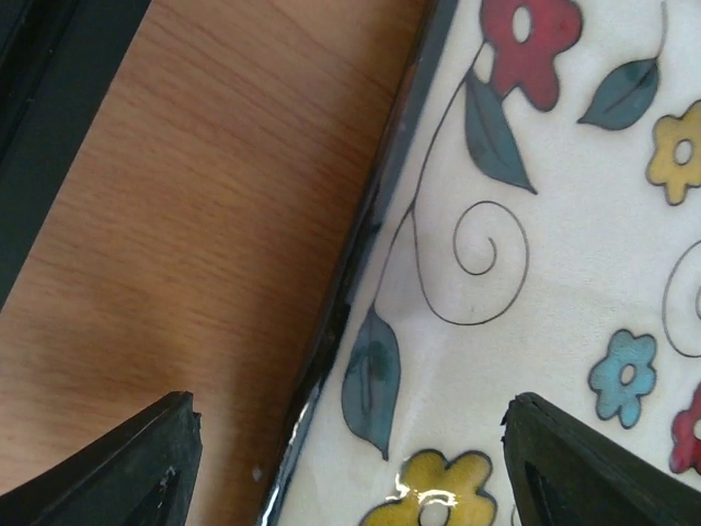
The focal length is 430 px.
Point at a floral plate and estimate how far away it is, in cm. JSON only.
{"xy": [521, 256], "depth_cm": 12.5}
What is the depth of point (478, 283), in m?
0.12
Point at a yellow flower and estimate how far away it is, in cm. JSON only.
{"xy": [675, 169], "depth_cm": 14.6}
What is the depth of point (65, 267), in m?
0.09
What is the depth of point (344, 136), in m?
0.11
